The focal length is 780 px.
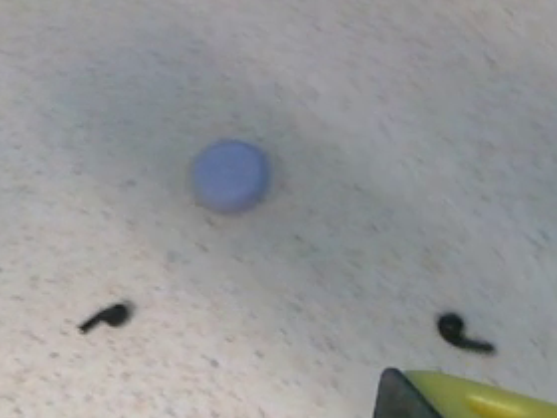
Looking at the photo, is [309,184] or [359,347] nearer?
[359,347]

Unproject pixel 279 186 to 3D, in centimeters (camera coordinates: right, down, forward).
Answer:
(0.0, -1.6, 51.7)

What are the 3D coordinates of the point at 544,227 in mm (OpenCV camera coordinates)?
(154, 9, 493)

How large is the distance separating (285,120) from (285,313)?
0.139 m

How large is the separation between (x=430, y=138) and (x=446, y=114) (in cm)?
2.3

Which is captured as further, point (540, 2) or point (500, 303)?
point (540, 2)

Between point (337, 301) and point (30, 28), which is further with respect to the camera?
point (30, 28)

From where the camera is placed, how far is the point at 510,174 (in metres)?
0.512

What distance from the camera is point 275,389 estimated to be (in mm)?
453

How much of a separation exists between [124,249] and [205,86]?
13.8cm

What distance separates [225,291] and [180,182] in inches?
3.34

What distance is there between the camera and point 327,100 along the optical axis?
1.798ft

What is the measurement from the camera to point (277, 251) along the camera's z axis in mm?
493

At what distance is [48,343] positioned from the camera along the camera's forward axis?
470 mm

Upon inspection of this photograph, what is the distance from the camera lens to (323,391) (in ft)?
1.480

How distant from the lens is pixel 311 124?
21.19 inches

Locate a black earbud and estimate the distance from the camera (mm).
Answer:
[104, 317], 470 mm

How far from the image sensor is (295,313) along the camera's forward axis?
47.3cm
